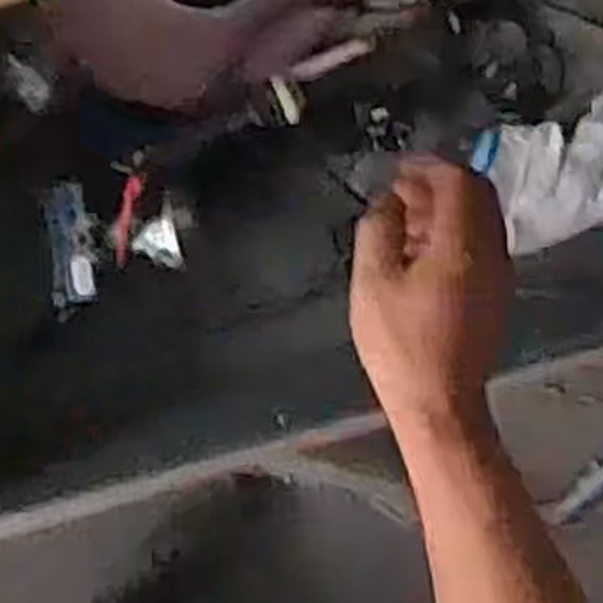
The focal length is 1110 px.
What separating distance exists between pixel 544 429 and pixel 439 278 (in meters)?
0.713

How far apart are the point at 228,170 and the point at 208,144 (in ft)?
0.064

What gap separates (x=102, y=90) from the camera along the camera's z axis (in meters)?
0.652

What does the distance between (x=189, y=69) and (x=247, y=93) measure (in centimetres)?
3.7

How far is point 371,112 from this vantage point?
66.4 cm

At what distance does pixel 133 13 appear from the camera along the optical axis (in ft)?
2.094

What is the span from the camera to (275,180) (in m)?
0.671

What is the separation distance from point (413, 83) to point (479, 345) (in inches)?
7.34

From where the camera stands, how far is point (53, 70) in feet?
2.108

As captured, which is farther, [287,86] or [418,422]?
[287,86]

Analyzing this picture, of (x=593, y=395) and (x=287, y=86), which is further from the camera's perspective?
(x=593, y=395)

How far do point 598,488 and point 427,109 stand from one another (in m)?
0.664

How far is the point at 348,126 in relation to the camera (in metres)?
0.665

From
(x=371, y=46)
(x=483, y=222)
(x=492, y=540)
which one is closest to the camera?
(x=492, y=540)

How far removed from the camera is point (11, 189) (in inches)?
25.74

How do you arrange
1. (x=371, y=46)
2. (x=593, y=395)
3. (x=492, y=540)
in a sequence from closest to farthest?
(x=492, y=540) < (x=371, y=46) < (x=593, y=395)

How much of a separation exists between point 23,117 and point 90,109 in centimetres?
3.8

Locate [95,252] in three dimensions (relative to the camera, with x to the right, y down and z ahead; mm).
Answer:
(-122, -29, 660)

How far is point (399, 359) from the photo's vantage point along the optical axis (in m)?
0.512

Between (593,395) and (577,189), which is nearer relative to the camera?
(577,189)

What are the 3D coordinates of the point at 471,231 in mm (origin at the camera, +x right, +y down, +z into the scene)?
(83, -34, 539)

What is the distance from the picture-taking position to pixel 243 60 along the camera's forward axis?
649mm

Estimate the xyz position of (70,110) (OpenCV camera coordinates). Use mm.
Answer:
(-136, -113, 652)
